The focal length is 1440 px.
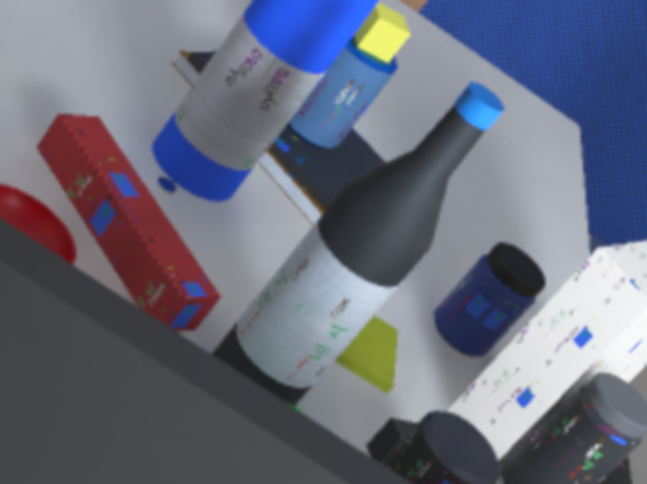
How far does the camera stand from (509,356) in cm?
122.6

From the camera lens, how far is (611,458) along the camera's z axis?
1177 millimetres

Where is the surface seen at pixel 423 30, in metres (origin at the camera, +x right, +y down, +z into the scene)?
(0.137, -0.289, 1.967)

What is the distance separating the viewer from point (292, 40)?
1197mm

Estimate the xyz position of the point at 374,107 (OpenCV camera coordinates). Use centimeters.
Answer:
(5.9, -15.6, 166.8)

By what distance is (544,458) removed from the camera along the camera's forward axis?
119.5 centimetres

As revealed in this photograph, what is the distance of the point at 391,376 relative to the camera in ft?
4.048

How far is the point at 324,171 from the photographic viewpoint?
4.616 ft

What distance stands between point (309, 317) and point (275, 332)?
0.103 ft

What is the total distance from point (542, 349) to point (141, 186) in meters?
0.358

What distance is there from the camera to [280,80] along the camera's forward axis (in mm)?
1217

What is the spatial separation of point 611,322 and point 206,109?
1.265 feet

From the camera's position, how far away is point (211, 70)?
1245mm

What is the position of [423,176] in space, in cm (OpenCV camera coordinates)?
(6.9, -4.5, 100.0)

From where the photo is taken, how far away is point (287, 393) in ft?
3.553
